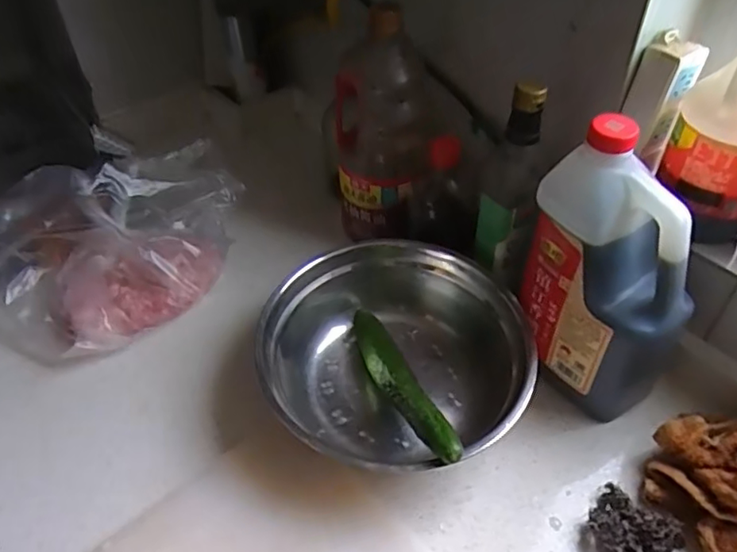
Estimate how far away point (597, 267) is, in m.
0.47
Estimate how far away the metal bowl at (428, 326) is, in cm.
57.3
